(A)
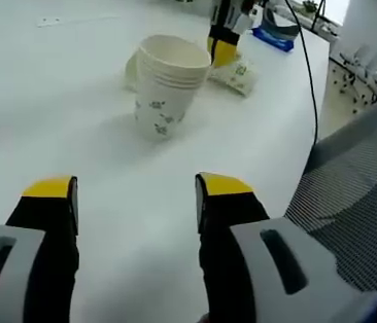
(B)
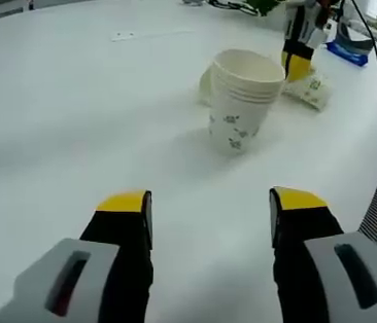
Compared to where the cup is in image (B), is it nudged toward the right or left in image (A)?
Left.
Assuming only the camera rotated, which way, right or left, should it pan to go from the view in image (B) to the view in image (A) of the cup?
Right.
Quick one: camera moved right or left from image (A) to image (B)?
Left.
